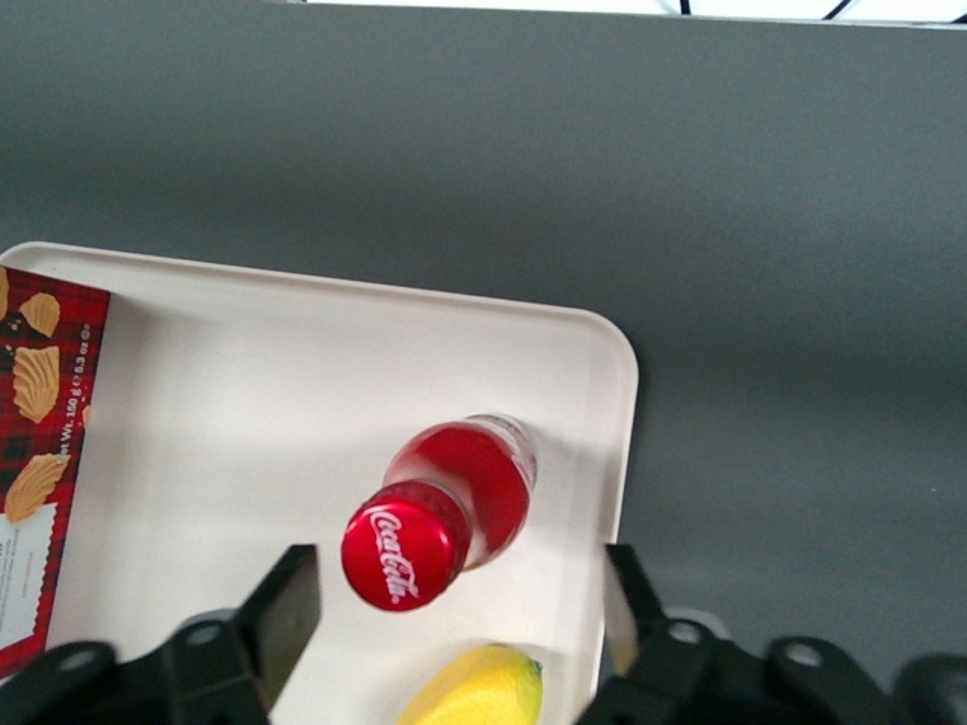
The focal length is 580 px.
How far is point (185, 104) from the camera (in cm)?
33.8
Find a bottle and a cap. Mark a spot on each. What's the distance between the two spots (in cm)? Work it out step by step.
Bottle: pixel (447, 509), depth ~ 12.9 cm
Cap: pixel (408, 536), depth ~ 12.4 cm
Difference across the image ~ 0.9 cm
Depth difference = 12.9 - 12.4 = 0.5 cm
Distance = sqrt(difference across the image**2 + depth difference**2) = sqrt(0.9**2 + 0.5**2) = 1.0 cm
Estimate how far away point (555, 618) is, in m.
0.30
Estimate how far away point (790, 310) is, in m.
0.30
